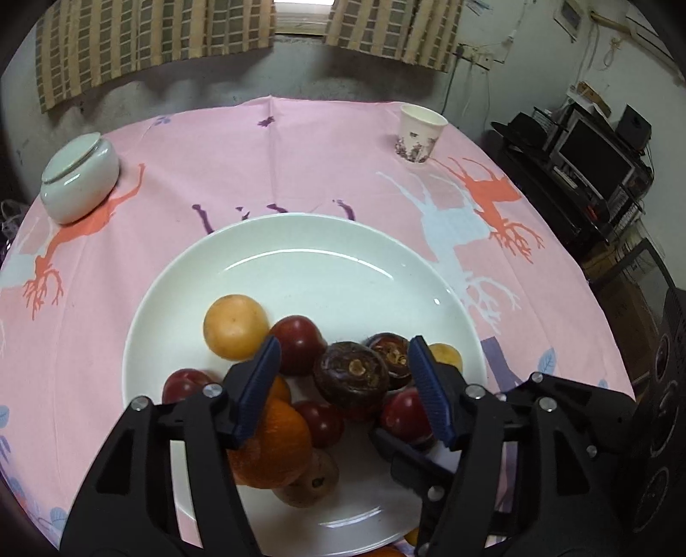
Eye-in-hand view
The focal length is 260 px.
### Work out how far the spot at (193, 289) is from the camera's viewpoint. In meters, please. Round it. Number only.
0.18

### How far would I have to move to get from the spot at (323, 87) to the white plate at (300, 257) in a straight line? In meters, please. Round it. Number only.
0.88

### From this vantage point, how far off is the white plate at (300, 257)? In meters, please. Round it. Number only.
0.22

